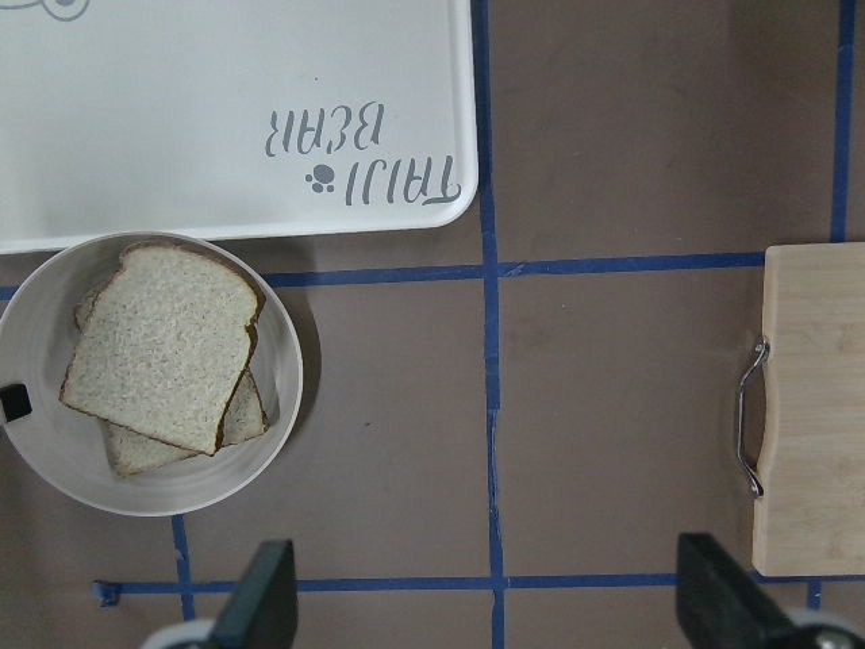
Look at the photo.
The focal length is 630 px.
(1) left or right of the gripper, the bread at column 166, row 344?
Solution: Looks like left.
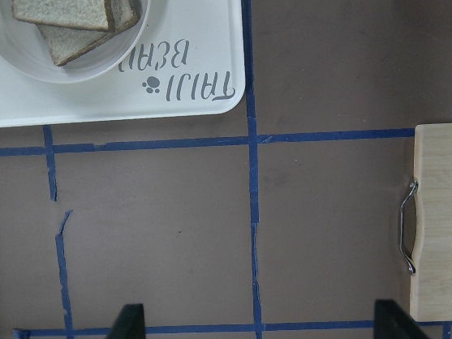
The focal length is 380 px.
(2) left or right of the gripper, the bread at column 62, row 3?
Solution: Looks like left.
